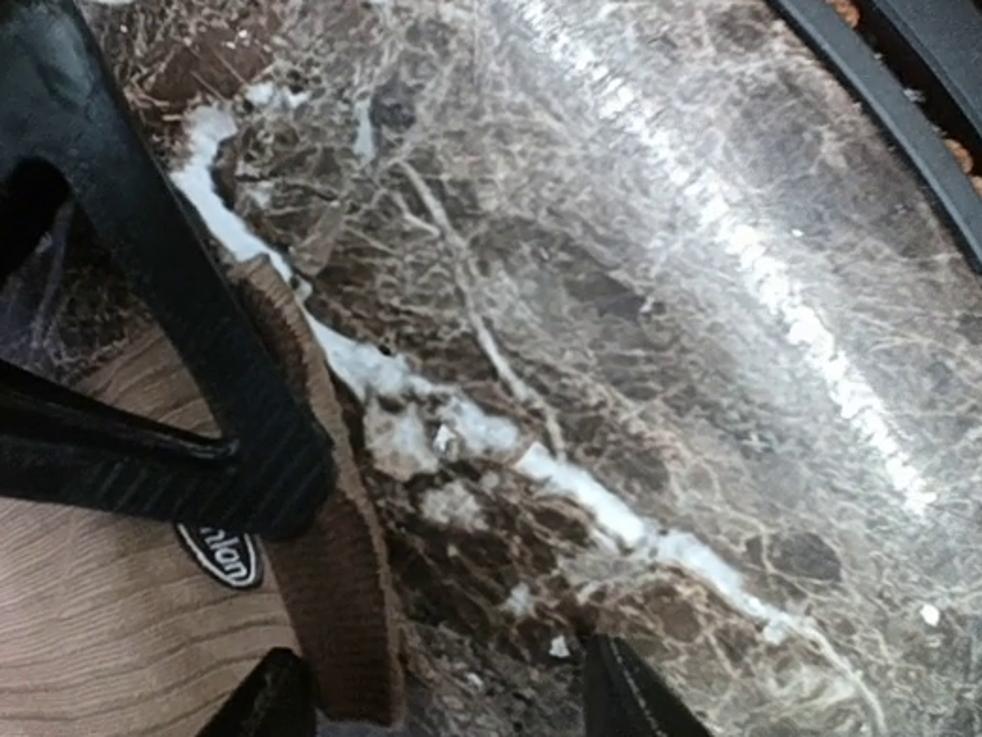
Q: sideways move needed to align with the oval badge in millimeters? A rough figure will do. Tell me briefly.
A: 39 millimetres to the left or so.
Q: How far do you have to raise or lower the gripper, in its own frame, to point straight at the oval badge in millimeters? A rough figure will do. Tell me briefly.
A: Should be 7 millimetres up.
Q: Along the direction of approach, how far does the oval badge lie ahead of the tips in millimeters? A rough figure will do. Tell me briefly.
A: 19 millimetres.
